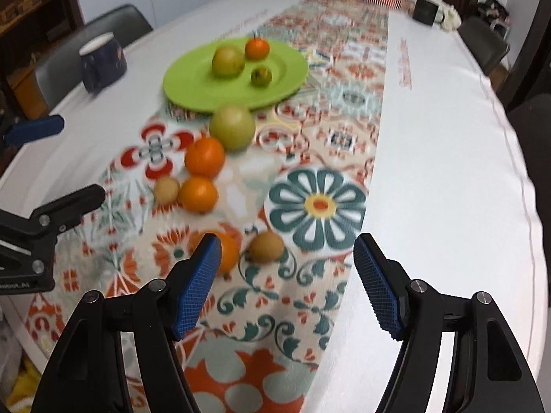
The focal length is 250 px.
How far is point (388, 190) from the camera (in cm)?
23.9
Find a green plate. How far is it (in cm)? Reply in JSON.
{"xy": [193, 88], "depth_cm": 32.2}
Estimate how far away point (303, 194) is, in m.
0.233
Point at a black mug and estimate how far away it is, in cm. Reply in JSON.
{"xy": [425, 10], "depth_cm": 62.4}
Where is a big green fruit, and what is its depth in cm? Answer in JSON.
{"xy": [231, 128], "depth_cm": 23.5}
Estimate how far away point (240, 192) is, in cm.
23.1
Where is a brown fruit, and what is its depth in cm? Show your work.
Pixel: (266, 247)
Edge pixels: (252, 239), (278, 259)
Size in the image = sqrt((278 - 252)^2 + (259 - 239)^2) = 33 px
Real size: about 2.5 cm
Depth = focal length * real size / size in the image = 250 * 2.5 / 33 = 18.9 cm
